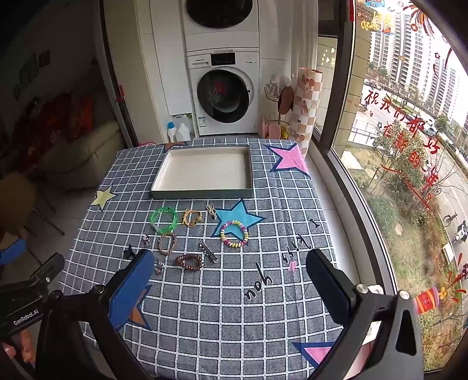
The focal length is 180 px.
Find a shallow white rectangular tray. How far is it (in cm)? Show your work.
Position in the image: (194, 172)
Opposite edges: (157, 173), (251, 171)
Size in the image = sqrt((251 - 157)**2 + (173 - 171)**2) = 94 px
Physical size ~ 30.2 cm
Depth = focal length * physical size / size in the image = 180 * 30.2 / 94 = 57.8 cm
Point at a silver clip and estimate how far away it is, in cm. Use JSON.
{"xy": [202, 244], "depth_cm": 40.3}
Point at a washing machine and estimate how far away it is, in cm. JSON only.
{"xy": [225, 79], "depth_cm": 117.6}
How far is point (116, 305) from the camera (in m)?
0.058
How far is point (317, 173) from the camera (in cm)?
138.6
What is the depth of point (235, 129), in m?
1.661
